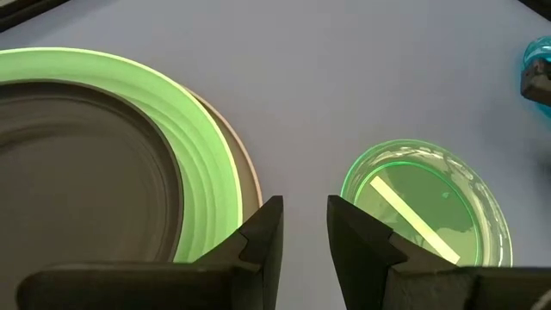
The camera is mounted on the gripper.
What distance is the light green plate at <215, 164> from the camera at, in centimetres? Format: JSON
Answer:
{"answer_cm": 22}
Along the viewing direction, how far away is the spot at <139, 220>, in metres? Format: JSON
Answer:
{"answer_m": 0.21}
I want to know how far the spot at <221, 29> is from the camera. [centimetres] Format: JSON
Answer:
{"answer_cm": 30}
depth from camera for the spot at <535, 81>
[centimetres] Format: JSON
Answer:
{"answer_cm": 26}
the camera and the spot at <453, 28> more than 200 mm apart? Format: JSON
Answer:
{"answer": true}
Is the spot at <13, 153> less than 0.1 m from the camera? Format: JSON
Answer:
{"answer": false}
